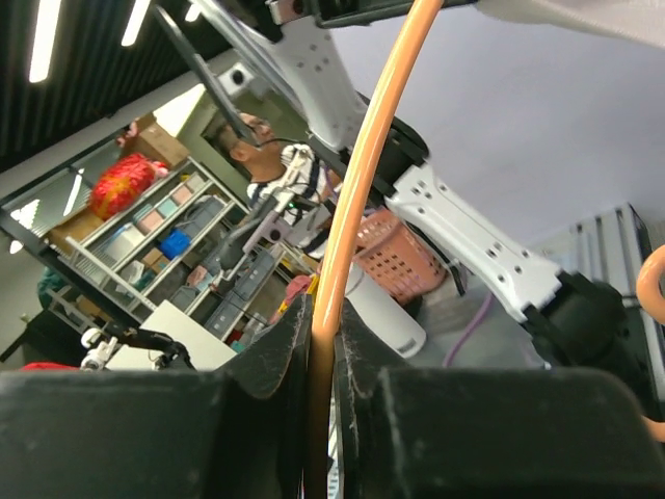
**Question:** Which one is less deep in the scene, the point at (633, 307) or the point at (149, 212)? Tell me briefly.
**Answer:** Closer: the point at (633, 307)

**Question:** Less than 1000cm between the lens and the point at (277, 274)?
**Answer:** Yes

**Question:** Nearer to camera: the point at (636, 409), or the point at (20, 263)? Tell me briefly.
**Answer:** That's the point at (636, 409).

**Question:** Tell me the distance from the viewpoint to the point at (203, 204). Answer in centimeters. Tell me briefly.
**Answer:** Around 427cm.

